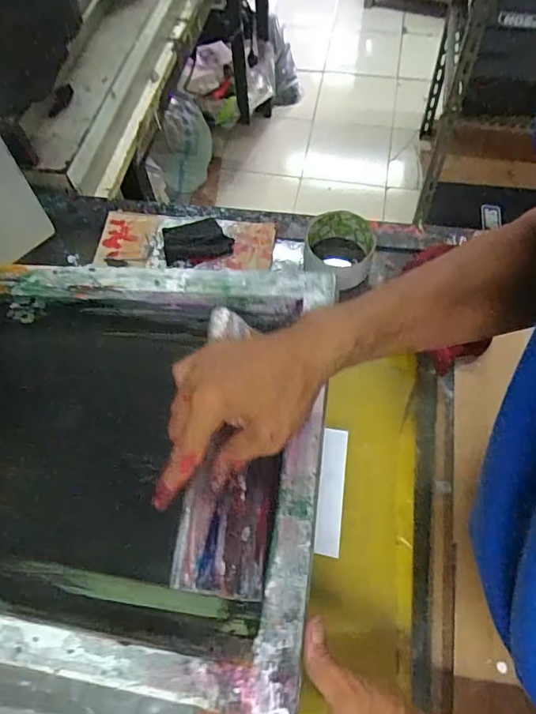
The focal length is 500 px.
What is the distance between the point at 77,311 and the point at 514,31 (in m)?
1.407

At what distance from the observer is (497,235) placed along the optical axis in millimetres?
374

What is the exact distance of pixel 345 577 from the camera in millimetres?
507

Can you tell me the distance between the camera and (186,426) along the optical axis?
1.131 ft

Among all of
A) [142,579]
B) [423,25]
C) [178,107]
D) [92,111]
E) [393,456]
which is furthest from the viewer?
[423,25]

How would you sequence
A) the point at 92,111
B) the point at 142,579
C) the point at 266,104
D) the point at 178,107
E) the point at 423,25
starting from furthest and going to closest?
the point at 423,25, the point at 266,104, the point at 178,107, the point at 92,111, the point at 142,579

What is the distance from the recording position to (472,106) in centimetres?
117.8

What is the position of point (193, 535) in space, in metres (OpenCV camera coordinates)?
(-0.050, 0.119, 0.334)

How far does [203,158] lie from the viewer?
1.501 metres

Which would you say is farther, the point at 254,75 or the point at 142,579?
the point at 254,75

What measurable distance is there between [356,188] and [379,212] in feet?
0.463

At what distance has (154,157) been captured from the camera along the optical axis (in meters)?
1.280

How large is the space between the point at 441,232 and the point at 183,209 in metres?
0.324

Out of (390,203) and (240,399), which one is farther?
(390,203)

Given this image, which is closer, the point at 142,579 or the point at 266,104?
the point at 142,579

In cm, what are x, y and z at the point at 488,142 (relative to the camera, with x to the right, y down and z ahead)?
(58.6, -56.9, 133.2)

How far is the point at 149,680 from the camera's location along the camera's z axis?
0.341 metres

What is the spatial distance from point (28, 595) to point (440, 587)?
357 millimetres

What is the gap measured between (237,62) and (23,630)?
1423mm

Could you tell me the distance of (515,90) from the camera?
1.177 meters

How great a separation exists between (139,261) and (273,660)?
0.450 metres

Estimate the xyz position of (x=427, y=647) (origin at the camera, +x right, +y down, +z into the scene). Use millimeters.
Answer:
(136, 249, 431)

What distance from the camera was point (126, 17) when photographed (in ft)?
2.620
